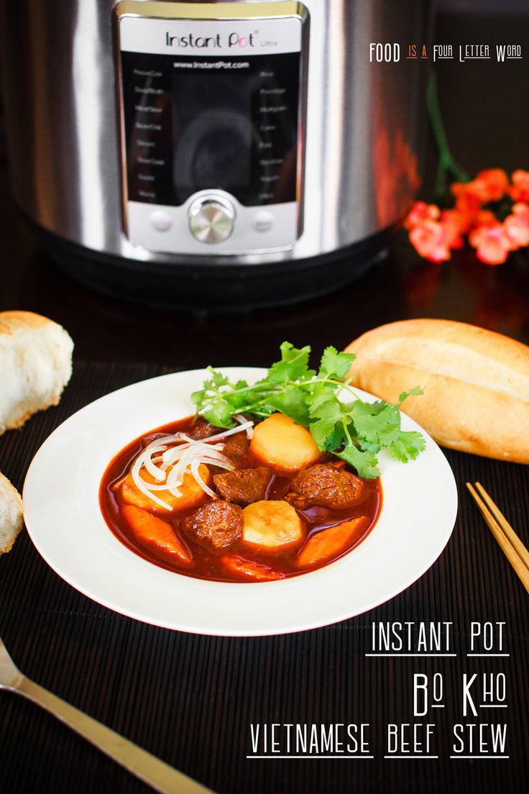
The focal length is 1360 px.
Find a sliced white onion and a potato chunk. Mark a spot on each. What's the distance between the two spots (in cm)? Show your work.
Sliced white onion: at (182, 461), depth ≈ 87.1 cm
Potato chunk: at (174, 502), depth ≈ 85.1 cm
Difference across the image ≈ 2.5 cm
Depth difference = 87.1 − 85.1 = 2.0 cm
Total distance = √(difference across the image² + depth difference²) = √(2.5² + 2.0²) = 3.2 cm
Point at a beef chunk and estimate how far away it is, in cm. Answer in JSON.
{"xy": [323, 488], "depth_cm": 84.3}
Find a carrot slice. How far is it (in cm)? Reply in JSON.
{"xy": [330, 542], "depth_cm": 82.0}
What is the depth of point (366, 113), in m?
1.044
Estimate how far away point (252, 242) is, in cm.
105.5
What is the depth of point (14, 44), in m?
1.045
